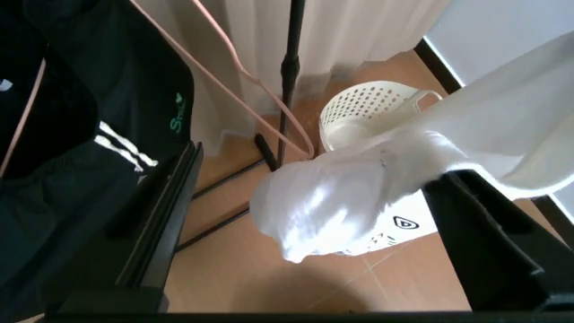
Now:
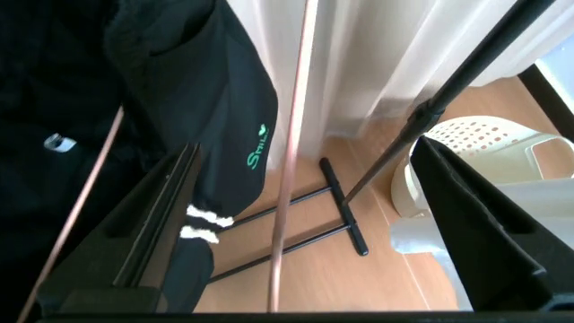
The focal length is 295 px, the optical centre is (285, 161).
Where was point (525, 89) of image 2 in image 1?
[420, 60]
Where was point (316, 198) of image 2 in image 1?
[254, 170]
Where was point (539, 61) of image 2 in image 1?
[426, 36]
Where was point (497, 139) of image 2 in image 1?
[393, 100]
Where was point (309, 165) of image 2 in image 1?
[246, 143]
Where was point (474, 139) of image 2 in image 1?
[378, 102]
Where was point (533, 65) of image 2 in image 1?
[422, 39]
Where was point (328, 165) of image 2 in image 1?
[262, 140]
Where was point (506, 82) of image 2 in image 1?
[405, 55]
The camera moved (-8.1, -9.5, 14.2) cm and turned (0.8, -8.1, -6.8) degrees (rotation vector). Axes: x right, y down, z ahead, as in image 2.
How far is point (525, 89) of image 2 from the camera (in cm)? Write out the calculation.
In image 1: (420, 60)
Lens distortion: small
Corrected for the turn = (420, 60) rotated by (-0.8, 8.1, 6.8) degrees = (486, 77)
Disparity in x = 486 − 525 = -39 px
Pixels from centre = 486 − 285 = 201 px
Depth = (focal length × move right − pixels from centre × move ahead) / disparity = (295 × (-8.1) − 201 × 14.2) / (-39) = (-2389.5 − 2854.2) / (-39) = -5243.7 / (-39) = 134.5 cm
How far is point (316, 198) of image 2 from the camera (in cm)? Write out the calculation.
In image 1: (254, 170)
Lens distortion: small
Corrected for the turn = (254, 170) rotated by (-0.8, 8.1, 6.8) degrees = (295, 173)
Disparity in y = 173 − 198 = -25 px
Pixels from centre = 173 − 161 = 12 px
Depth = (focal length × move down − pixels from centre × move ahead) / disparity = (295 × (-9.5) − 12 × 14.2) / (-25) = (-2802.5 − 170.4) / (-25) = -2972.9 / (-25) = 118.9 cm
